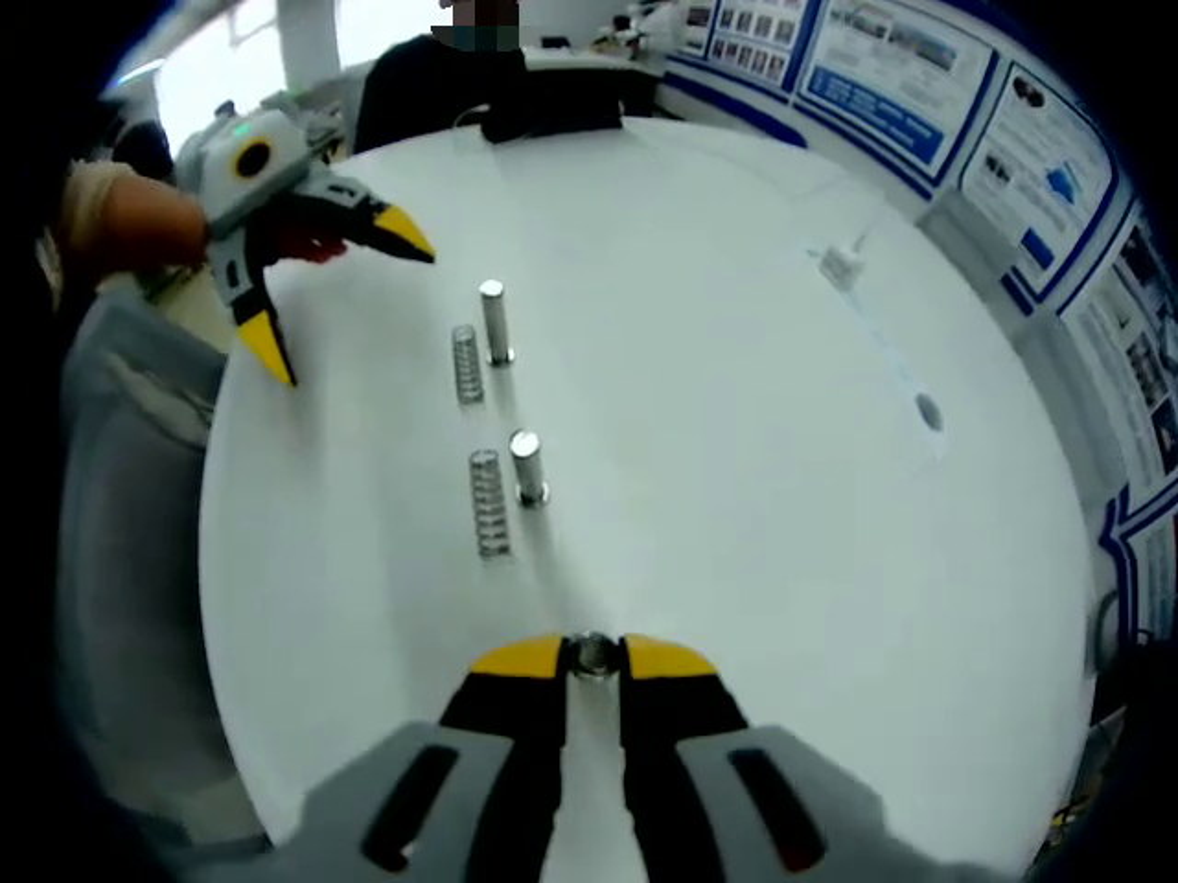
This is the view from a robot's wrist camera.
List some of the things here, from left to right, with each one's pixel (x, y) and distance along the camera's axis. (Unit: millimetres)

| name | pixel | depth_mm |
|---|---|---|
| metal spring | [464, 344] | 225 |
| metal spring | [488, 504] | 188 |
| white power adapter | [842, 267] | 292 |

